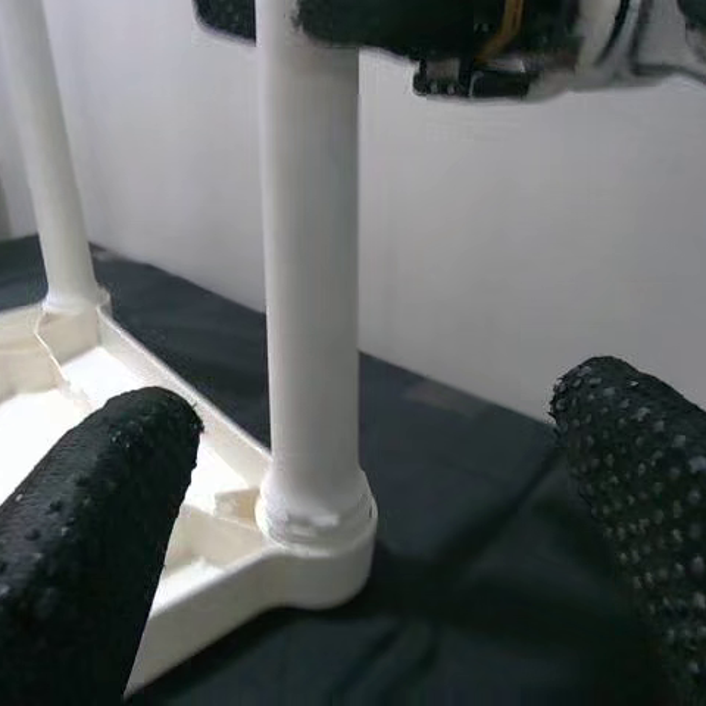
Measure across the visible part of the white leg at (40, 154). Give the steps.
True size ~ 3.8 cm
Edge pixels: (24, 157), (69, 150)
Size in pixels = sqrt((69 - 24)**2 + (157 - 150)**2) = 46 px
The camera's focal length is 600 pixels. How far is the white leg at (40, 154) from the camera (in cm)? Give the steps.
Distance from the camera = focal length * true size / size in pixels = 600 * 3.8 / 46 = 49.6 cm
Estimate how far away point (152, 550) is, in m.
0.08
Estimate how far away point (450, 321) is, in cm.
54.8
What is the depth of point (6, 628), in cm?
5.4
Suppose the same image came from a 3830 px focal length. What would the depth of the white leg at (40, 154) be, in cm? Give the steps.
Distance from the camera = focal length * true size / size in pixels = 3830 * 3.8 / 46 = 316.4 cm
